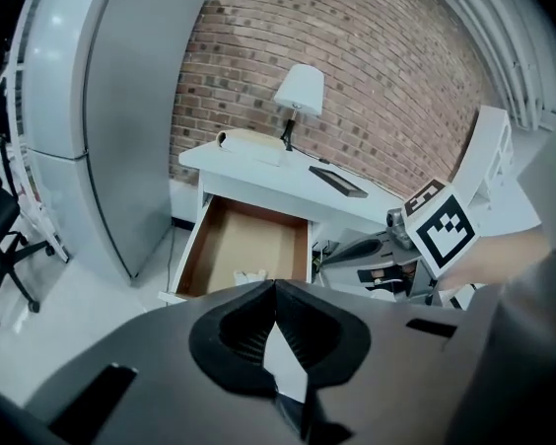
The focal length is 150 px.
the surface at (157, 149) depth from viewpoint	54.3 cm
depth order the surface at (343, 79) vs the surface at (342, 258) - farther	the surface at (343, 79)
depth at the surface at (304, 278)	35.8 cm
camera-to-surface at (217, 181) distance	30.2 cm
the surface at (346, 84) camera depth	55.7 cm
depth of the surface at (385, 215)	34.7 cm
